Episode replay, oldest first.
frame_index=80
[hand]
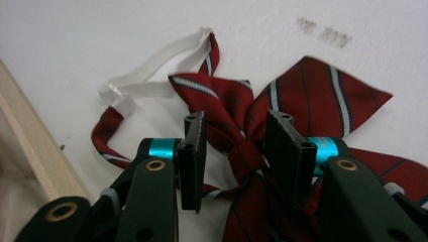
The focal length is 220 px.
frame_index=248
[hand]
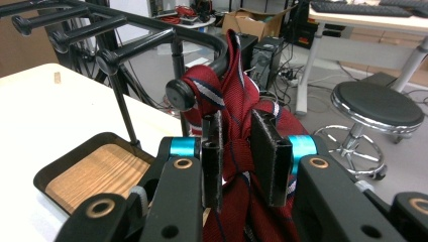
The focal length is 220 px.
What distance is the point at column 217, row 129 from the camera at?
0.095 m
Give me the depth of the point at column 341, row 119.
1.478 m
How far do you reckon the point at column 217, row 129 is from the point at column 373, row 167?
1.328 m
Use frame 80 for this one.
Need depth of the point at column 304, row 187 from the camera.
0.076 m
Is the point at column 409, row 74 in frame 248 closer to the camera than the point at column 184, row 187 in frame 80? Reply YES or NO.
NO
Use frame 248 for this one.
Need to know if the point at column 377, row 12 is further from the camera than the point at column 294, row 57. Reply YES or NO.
NO
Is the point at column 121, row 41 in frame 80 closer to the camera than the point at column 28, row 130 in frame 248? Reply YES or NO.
YES
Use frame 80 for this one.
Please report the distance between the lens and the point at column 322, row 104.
0.133 m
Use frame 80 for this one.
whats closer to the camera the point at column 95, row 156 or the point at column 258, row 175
The point at column 258, row 175
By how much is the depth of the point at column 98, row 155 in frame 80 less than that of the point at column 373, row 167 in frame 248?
0.980 m
